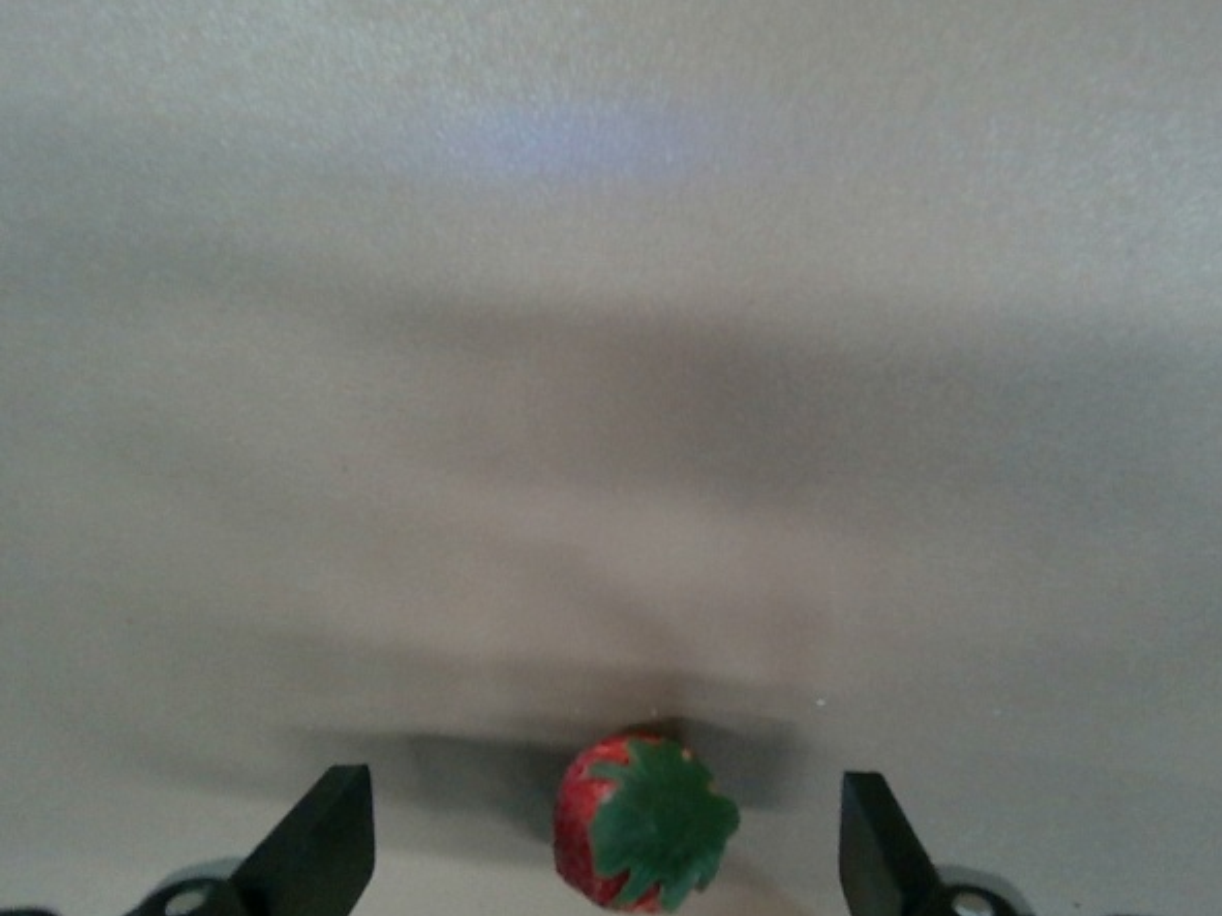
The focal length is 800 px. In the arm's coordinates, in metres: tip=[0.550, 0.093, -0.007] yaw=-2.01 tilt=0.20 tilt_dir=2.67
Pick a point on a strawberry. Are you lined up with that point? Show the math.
Strawberry: pixel (646, 823)
Going straight down, the gripper lands at: (614, 786)
Offset right in the image ≈ 0.007 m
Offset up in the image ≈ 0.012 m (as if seen from straight overhead; perspective puts the point's pixel below the landing spot)
Image right, in the arm's axes = (cos(yaw), sin(yaw)) = (cos(-2.01), sin(-2.01)) = (-0.425, -0.905)
Image up, in the arm's axes = (-sin(yaw), cos(yaw)) = (0.905, -0.425)
Move = offset right × image right + offset up × image up = 0.007 × (-0.425, -0.905) + 0.012 × (0.905, -0.425) = (0.008, -0.011) m
New position = tip + move = (0.550, 0.093) + (0.008, -0.011) = (0.558, 0.082) m
Distance to move = √(0.008² + (-0.011)²) = 0.014 m
Lined up (within 0.02 m)? 0.014 < 0.02, so yes
